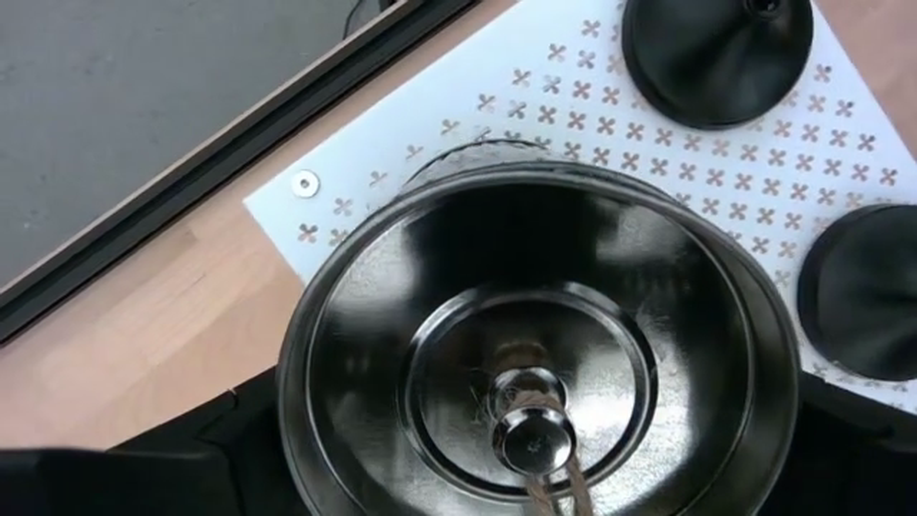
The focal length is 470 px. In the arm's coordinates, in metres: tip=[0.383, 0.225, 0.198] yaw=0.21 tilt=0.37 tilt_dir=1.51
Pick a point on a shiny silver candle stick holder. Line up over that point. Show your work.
Shiny silver candle stick holder: at (535, 442)
Spot straight below the gripper: (504, 343)
Gap right in the image ≈ -0.004 m
Gap up in the image ≈ -0.005 m
Image right, in the arm's axes = (cos(yaw), sin(yaw)) = (cos(0.21), sin(0.21)) = (0.978, 0.208)
Image up, in the arm's axes = (-sin(yaw), cos(yaw)) = (-0.208, 0.978)
Move = gap right * image right + gap up * image up = -0.004 * (0.978, 0.208) + (-0.005) * (-0.208, 0.978) = (-0.003, -0.006) m
New position = tip + move = (0.383, 0.225) + (-0.003, -0.006) = (0.380, 0.219) m
Length of the move = sqrt((-0.003)^2 + (-0.006)^2) = 0.007 m
Lined up before the move (within 0.02 m)? 0.007 < 0.02, so yes
